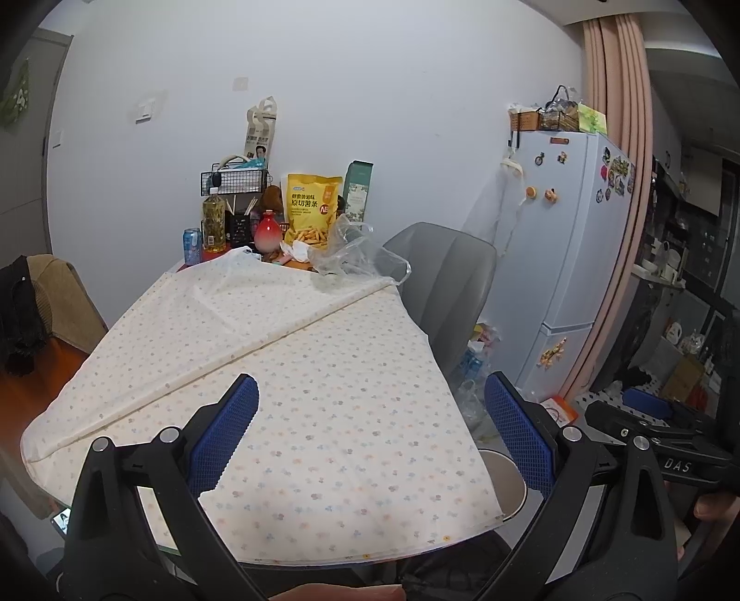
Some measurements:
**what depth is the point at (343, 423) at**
I'd estimate 363 mm.

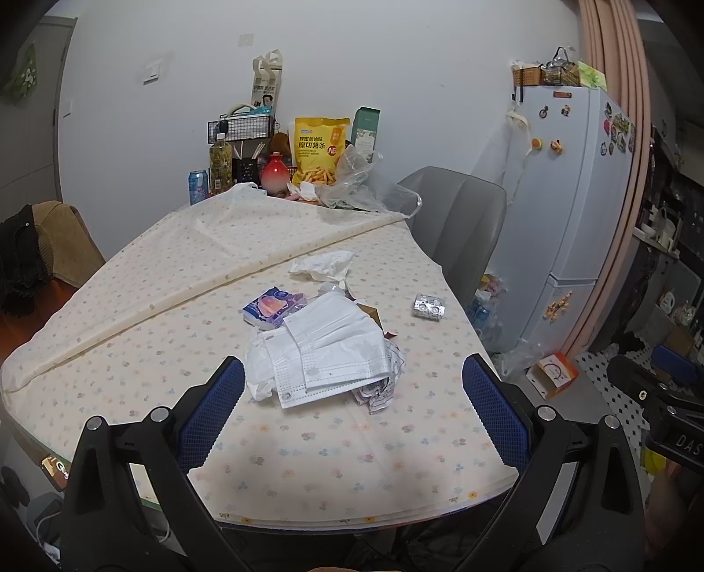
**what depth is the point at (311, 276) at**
I'd estimate 433 mm.

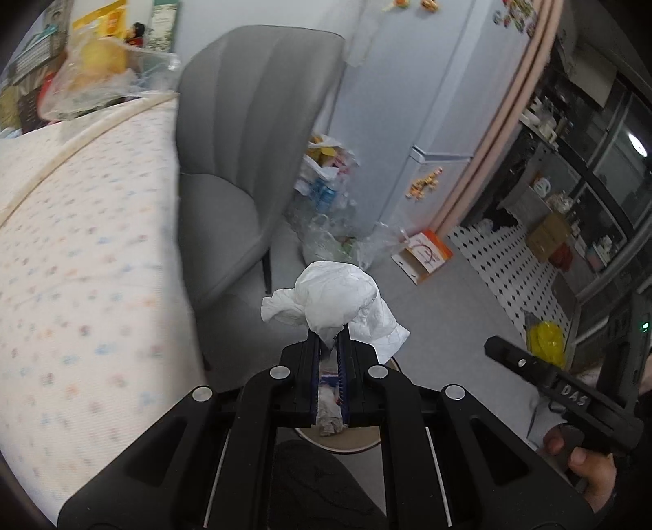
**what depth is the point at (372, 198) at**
I'd estimate 1039 mm.

